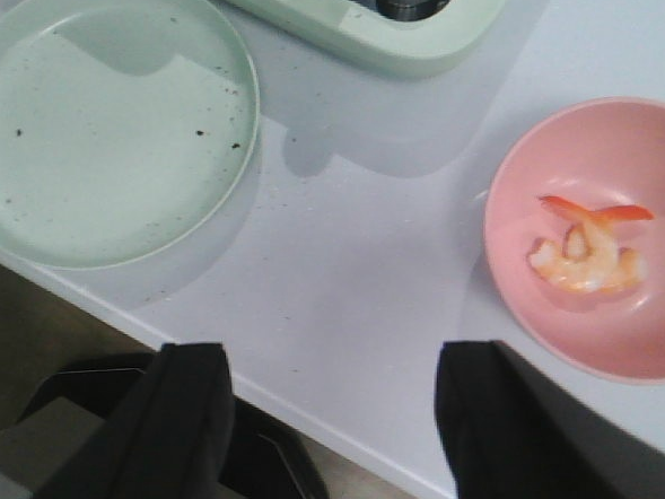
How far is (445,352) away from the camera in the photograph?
0.109 metres

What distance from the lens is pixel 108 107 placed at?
0.339 meters

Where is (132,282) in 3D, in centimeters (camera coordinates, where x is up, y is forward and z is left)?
(-1.9, 32.0, 11.5)

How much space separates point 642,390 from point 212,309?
9.39 inches

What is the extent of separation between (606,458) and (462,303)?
9.74 inches

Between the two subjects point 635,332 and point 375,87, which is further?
point 375,87

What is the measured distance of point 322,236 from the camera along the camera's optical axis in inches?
12.80

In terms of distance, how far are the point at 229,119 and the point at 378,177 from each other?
9.7 cm

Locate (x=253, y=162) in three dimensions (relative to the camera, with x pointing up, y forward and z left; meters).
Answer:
(0.053, 0.334, 0.048)

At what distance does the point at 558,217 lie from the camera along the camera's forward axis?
0.316m

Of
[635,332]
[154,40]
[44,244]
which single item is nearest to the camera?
[635,332]

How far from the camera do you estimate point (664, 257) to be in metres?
0.304

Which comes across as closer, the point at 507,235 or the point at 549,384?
the point at 549,384

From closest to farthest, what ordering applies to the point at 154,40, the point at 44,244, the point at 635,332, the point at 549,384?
1. the point at 549,384
2. the point at 635,332
3. the point at 44,244
4. the point at 154,40

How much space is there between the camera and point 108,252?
32.0 centimetres

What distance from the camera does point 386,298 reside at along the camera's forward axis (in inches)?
12.52

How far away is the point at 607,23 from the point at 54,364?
110.1 centimetres

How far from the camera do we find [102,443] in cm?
8.2

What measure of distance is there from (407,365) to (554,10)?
240 mm

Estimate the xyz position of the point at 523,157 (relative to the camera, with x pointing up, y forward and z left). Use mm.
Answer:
(46, 282, -96)

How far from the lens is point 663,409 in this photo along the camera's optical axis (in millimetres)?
305

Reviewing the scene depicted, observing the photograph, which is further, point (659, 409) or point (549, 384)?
point (659, 409)

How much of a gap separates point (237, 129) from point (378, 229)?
10.4cm
